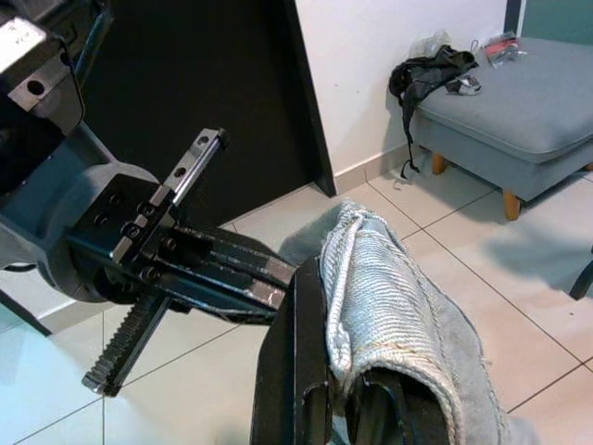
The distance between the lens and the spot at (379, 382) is 6.2 centimetres.
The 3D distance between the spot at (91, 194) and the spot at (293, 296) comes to 10.9 centimetres.
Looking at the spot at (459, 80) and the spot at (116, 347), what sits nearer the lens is the spot at (116, 347).
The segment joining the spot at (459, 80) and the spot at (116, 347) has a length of 121.2 centimetres.
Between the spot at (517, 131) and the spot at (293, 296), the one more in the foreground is the spot at (293, 296).
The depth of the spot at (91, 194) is 14.8 centimetres.
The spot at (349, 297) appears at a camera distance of 7.7 centimetres.
